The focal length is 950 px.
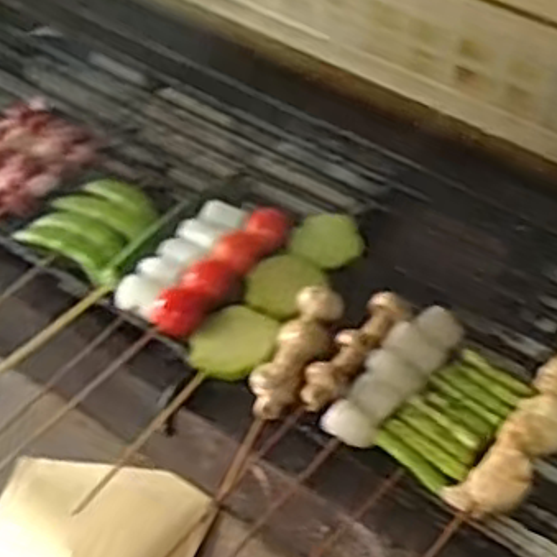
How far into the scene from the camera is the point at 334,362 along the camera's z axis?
501 millimetres

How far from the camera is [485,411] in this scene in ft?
1.585

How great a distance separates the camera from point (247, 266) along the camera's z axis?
56.6 centimetres

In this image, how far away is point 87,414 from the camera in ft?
2.304

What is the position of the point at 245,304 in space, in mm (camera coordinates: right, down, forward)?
(-18, 15, 547)

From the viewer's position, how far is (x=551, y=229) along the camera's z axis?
58.2 centimetres

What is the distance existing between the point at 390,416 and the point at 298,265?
0.388ft

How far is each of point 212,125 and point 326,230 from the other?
167 millimetres

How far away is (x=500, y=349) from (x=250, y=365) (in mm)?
149

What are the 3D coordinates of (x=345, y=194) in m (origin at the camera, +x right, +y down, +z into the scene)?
(0.047, -0.057, 0.662)

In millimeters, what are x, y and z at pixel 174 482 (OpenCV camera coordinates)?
(-69, 138, 649)

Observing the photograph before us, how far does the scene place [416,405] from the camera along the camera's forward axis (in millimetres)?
487

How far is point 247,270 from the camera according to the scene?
565 millimetres

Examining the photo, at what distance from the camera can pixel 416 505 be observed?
0.462 metres

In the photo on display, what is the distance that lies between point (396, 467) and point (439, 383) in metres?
0.052

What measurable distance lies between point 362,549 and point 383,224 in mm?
207

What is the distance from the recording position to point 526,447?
0.439 m

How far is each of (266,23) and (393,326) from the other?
1.000 feet
